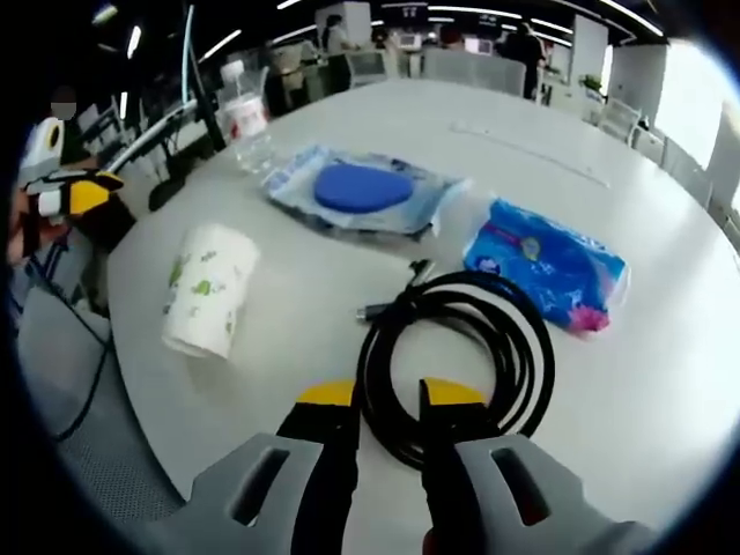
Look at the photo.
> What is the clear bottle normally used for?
It is used for holding drinks such as water.
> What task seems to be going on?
Picking up a coiled black cable
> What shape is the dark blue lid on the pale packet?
A rounded oval
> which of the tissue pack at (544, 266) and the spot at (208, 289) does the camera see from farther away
the tissue pack
